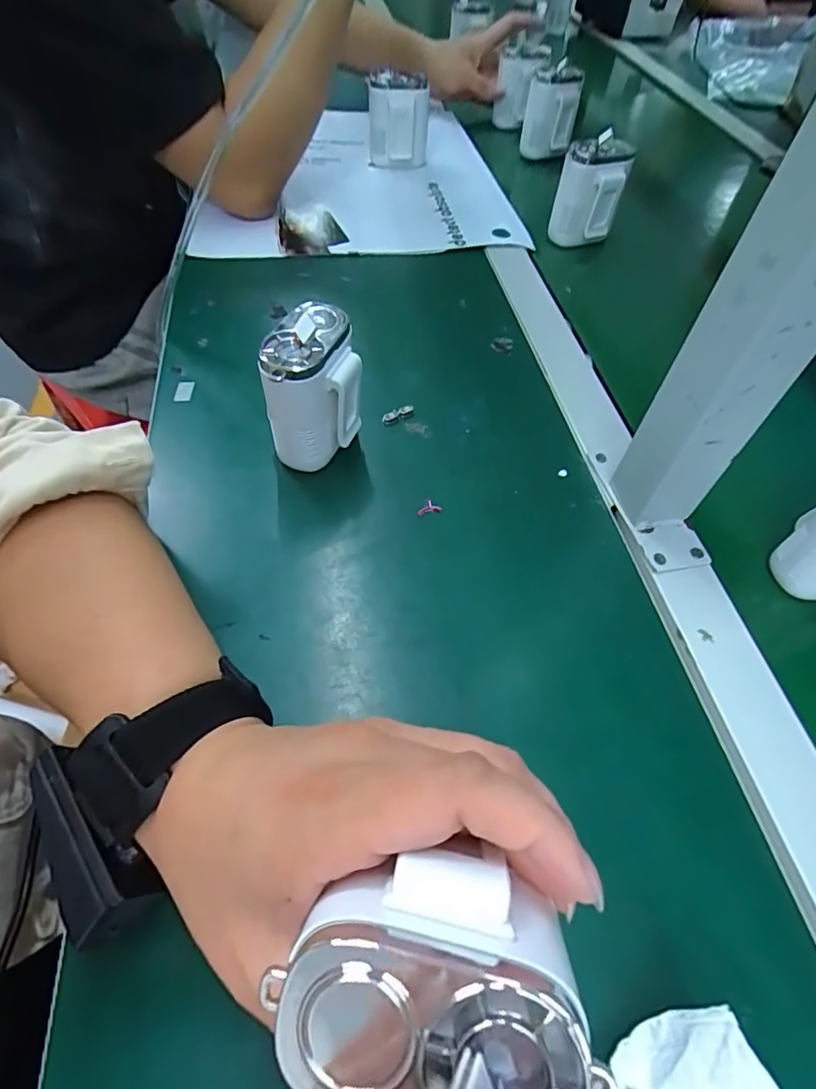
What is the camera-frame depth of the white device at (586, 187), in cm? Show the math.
Edges: (610, 126), (568, 248)
True size across the view ≈ 12.7 cm
Apparent size = sqrt((610 - 568)^2 + (248 - 126)^2) = 129 px
Focal length ≈ 530 px
Distance = focal length * true size / apparent size = 530 * 12.7 / 129 = 52.2 cm
